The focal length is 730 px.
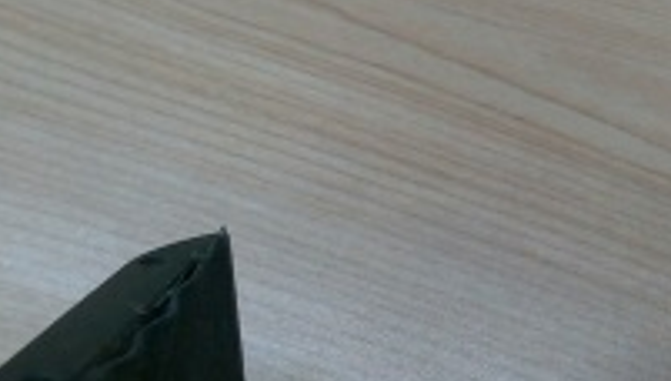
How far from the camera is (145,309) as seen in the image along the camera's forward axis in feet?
0.26

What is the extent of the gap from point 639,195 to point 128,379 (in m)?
0.10

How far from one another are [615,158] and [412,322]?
0.173 feet

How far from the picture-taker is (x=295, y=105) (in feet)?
0.50

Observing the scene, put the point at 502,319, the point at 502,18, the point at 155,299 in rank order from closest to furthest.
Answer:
1. the point at 155,299
2. the point at 502,319
3. the point at 502,18

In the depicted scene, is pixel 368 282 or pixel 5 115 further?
pixel 5 115

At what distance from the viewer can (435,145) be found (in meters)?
0.14

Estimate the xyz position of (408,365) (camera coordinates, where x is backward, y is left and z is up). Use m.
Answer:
(-0.127, -0.013, -0.031)

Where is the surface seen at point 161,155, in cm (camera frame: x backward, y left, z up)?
(-15.0, 3.2, 0.7)

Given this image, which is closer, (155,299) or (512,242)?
(155,299)

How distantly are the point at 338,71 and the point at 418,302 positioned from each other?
52 millimetres

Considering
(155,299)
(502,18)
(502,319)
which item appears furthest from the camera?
(502,18)

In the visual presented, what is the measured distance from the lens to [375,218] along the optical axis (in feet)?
0.46

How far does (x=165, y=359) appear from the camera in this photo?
80 mm

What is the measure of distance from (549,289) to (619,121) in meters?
0.04

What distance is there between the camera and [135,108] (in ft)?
0.51

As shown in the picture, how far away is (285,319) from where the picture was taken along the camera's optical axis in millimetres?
134

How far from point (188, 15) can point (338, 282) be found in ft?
0.22

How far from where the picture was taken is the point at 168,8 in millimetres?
164

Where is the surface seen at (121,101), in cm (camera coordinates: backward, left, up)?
(-15.6, 4.1, 1.7)

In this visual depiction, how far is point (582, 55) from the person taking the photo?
14.9 centimetres

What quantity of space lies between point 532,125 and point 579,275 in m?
0.03

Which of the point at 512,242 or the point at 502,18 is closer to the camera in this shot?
the point at 512,242
